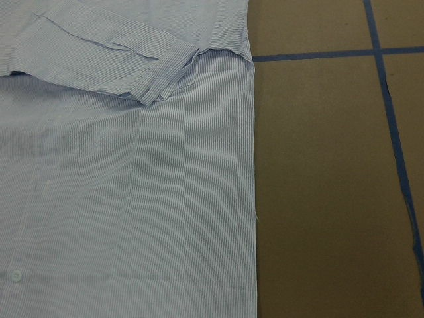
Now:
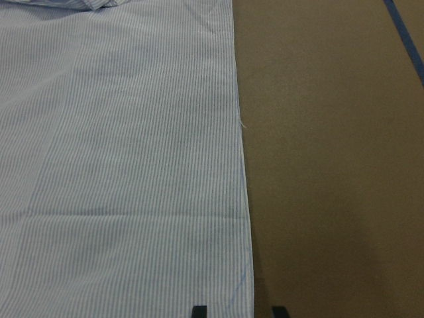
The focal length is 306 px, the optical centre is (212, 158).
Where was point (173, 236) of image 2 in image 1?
[205, 299]
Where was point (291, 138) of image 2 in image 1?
[291, 226]
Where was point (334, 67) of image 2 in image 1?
[331, 163]
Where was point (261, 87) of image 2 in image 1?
[272, 180]
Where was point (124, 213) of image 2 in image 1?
[173, 279]
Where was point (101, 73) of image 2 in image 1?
[154, 164]
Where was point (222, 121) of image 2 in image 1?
[242, 210]
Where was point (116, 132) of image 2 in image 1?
[167, 215]
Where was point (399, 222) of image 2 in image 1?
[361, 300]
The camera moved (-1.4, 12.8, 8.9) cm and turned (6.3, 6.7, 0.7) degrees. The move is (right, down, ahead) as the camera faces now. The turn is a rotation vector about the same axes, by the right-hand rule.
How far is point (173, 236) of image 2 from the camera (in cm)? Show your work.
Match in image 1: (205, 299)
Lens distortion: small
With the camera's turn undone = (205, 299) rotated by (-6.3, -6.7, -0.7) degrees = (169, 344)
Parallax in y = 344 - 236 = 108 px
Pixels from centre = 344 - 158 = 186 px
Depth = (focal length * move down - pixels from centre * move ahead) / parallax = (306 * 12.8 - 186 * 8.9) / 108 = (3916.8 - 1655.4) / 108 = 2261.4 / 108 = 20.9 cm
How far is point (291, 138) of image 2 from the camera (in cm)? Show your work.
Match in image 1: (291, 226)
Lens distortion: small
With the camera's turn undone = (291, 226) rotated by (-6.3, -6.7, -0.7) degrees = (257, 260)
Parallax in y = 260 - 138 = 122 px
Pixels from centre = 260 - 158 = 102 px
Depth = (focal length * move down - pixels from centre * move ahead) / parallax = (306 * 12.8 - 102 * 8.9) / 122 = (3916.8 - 907.8) / 122 = 3009 / 122 = 24.7 cm
